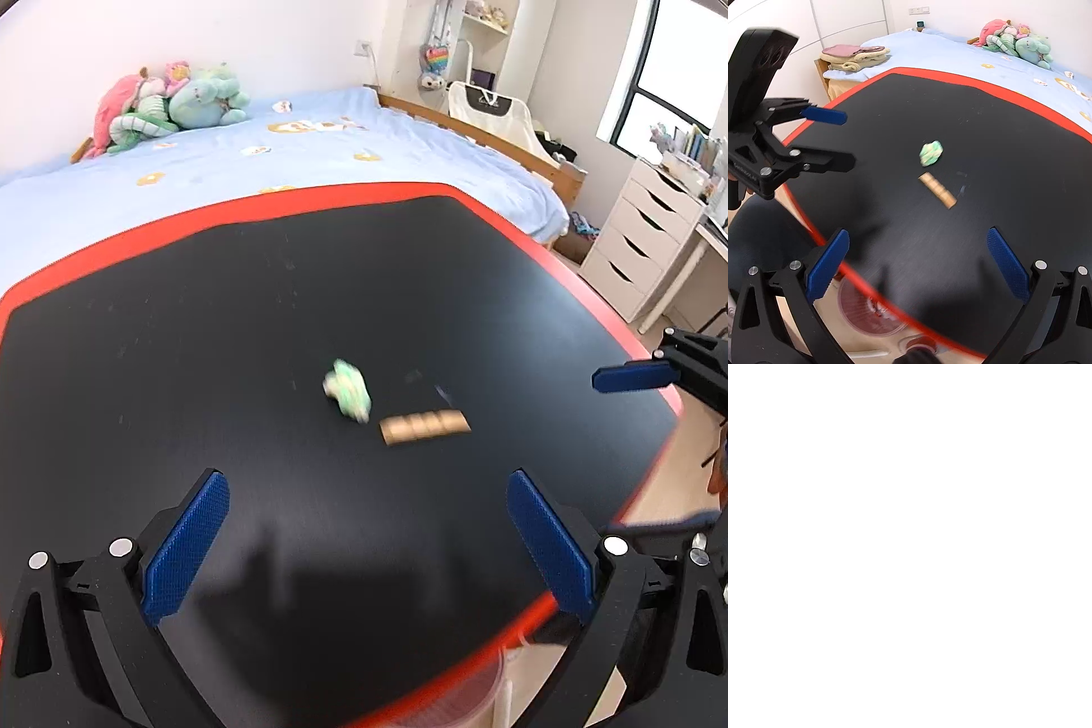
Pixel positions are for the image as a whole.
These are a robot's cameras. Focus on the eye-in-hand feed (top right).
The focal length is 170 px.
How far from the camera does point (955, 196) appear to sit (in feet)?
0.68

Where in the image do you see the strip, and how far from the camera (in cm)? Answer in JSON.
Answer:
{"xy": [938, 190], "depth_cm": 21.1}

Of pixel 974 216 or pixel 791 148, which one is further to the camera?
pixel 974 216

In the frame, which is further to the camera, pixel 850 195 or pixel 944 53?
pixel 944 53

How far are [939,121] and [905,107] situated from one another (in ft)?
0.29

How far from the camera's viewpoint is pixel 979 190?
0.21 m

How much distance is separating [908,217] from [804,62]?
1587 millimetres

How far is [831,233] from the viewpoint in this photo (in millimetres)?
199

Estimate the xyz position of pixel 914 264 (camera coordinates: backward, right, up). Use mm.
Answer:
(-168, 5, -87)

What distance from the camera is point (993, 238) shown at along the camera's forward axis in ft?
0.32

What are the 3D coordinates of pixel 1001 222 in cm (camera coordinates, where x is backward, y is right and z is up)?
(-17.9, 10.7, -4.8)

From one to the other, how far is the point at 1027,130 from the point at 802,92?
161.2cm

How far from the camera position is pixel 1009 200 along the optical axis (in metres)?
0.19

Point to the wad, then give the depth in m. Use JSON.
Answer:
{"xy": [931, 153], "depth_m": 0.233}

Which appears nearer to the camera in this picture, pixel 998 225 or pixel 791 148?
pixel 791 148

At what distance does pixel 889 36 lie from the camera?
92.6 centimetres

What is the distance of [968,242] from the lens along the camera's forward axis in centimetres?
17.3

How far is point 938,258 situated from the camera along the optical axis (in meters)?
0.17

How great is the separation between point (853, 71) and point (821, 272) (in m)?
0.92
